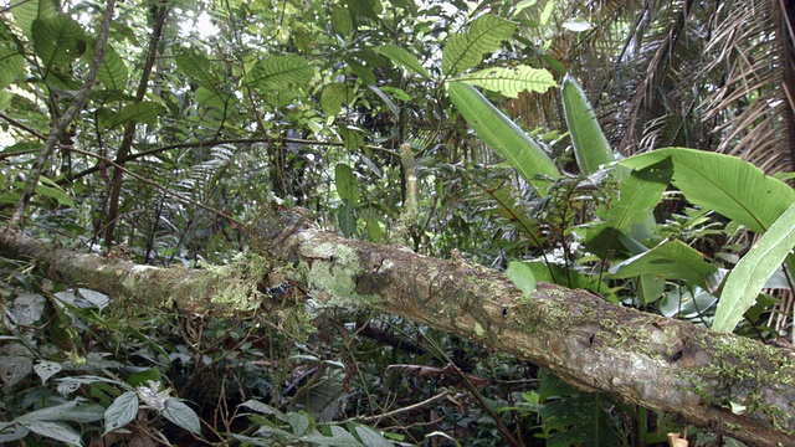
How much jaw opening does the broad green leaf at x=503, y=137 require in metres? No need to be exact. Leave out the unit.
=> 0.1
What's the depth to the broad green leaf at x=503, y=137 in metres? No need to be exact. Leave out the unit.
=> 2.2
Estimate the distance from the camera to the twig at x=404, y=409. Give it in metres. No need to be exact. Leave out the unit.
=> 2.1
